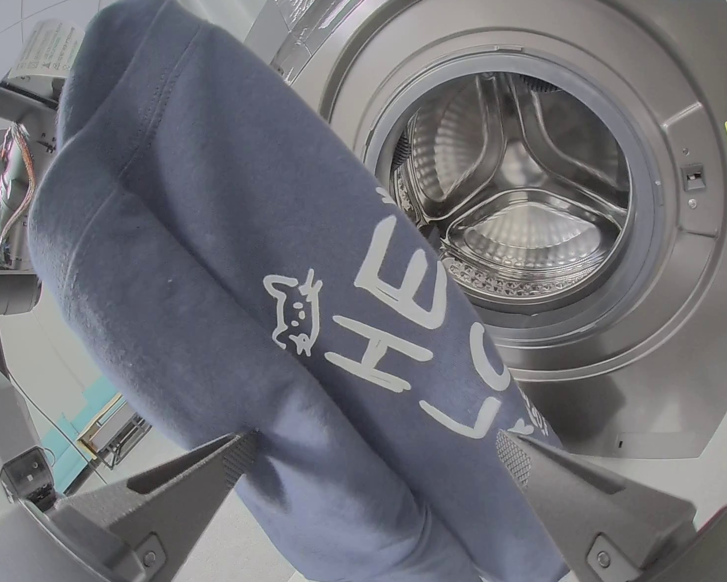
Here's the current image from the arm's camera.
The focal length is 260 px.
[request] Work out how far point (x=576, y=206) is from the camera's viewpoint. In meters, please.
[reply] Roughly 0.383 m from the viewpoint.
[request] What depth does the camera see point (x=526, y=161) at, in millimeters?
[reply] It's 392 mm away.
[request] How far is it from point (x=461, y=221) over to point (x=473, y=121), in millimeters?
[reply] About 221 mm apart.
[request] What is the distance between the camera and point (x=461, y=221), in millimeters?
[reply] Maybe 562 mm.
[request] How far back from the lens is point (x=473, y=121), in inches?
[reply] About 16.3 in from the camera.
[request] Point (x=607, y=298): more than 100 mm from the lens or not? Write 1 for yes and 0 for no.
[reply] 1
